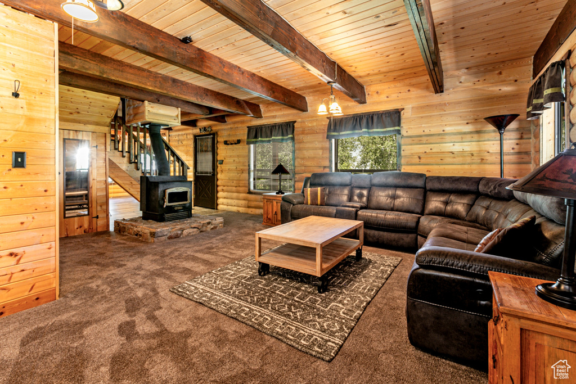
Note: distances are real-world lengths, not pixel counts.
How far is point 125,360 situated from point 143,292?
2.92 feet

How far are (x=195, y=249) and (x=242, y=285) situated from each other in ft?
4.55

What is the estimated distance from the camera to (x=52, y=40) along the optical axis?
211 centimetres

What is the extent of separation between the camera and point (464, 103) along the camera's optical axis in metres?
4.02

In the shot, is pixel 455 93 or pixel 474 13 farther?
pixel 455 93

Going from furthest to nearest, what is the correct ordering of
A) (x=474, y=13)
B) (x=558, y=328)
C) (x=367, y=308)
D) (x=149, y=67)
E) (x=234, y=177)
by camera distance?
(x=234, y=177)
(x=149, y=67)
(x=474, y=13)
(x=367, y=308)
(x=558, y=328)

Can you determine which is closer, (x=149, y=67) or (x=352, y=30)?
(x=352, y=30)

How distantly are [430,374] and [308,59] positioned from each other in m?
2.97

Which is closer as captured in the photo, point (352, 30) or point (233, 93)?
point (352, 30)

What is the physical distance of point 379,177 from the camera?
4.39 metres

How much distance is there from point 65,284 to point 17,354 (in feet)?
3.49

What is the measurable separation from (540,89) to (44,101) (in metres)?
4.58

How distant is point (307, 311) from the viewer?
79.5 inches

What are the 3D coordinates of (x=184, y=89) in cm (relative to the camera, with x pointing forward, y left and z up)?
(449, 173, 171)

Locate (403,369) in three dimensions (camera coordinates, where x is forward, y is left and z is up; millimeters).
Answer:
(1449, -622, -954)

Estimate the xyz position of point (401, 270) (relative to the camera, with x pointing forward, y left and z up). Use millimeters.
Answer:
(2869, -1208, -834)

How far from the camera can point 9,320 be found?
190 centimetres

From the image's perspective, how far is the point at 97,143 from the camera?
4555 mm

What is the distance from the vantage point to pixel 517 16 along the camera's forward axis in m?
2.61

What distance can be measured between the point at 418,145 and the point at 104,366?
4652mm

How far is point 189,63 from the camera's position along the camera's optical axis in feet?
10.3

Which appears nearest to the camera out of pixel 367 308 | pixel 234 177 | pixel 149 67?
pixel 367 308

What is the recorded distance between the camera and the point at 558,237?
139 cm
